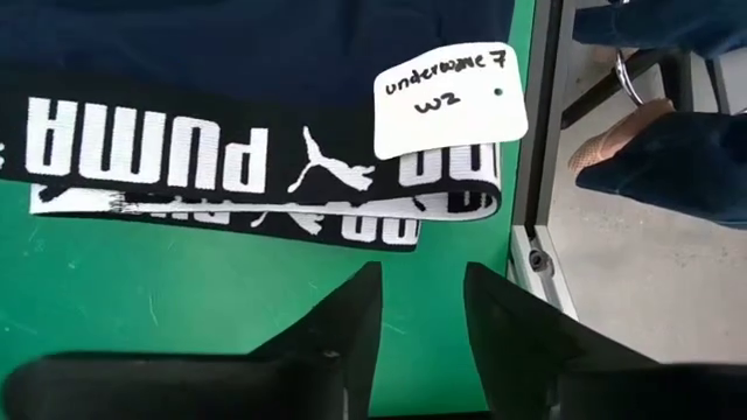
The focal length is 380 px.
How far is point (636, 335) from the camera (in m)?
1.152
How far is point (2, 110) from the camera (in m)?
0.124
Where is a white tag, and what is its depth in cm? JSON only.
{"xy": [449, 95], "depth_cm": 12.1}
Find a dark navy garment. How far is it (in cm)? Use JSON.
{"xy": [288, 51], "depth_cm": 15.1}
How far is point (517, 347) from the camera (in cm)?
6.9
